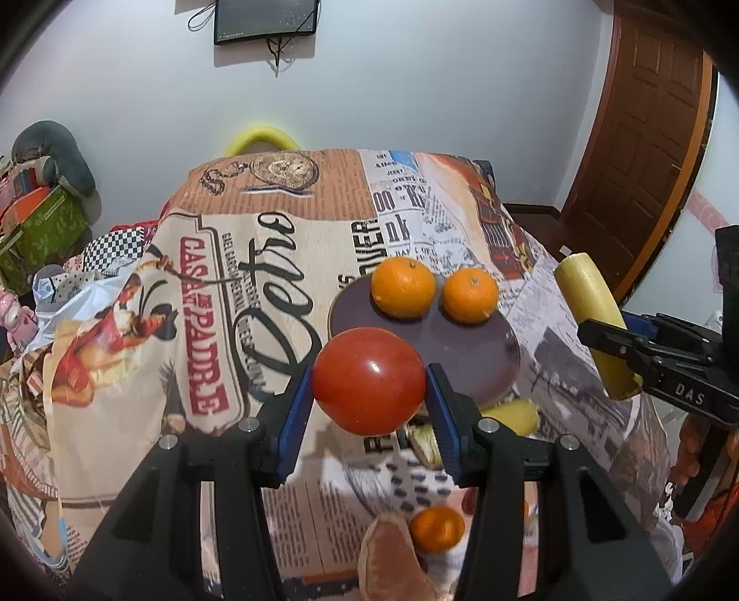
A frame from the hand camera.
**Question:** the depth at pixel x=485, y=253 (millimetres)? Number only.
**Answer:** 396

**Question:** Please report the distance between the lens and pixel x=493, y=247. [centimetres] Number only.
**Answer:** 40.4

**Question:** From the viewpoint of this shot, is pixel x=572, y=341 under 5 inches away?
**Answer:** No.

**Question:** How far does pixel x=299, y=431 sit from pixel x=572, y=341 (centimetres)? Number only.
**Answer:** 35.1

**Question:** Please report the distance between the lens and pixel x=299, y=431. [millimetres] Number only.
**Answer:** 86

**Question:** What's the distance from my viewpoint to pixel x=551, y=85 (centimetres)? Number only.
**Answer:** 109.5

